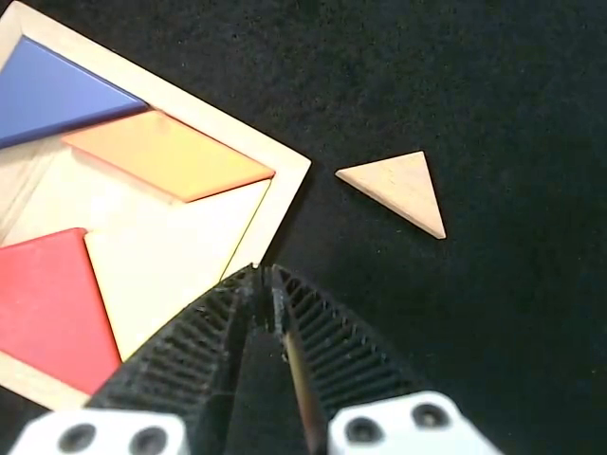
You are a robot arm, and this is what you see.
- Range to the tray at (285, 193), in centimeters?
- 16.4 cm
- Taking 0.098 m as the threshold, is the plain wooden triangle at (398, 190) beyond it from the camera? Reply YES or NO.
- YES
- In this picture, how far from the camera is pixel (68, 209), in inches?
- 6.3 in
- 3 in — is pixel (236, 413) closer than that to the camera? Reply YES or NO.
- NO
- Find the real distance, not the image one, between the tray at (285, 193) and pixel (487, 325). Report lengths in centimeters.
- 9.7 cm
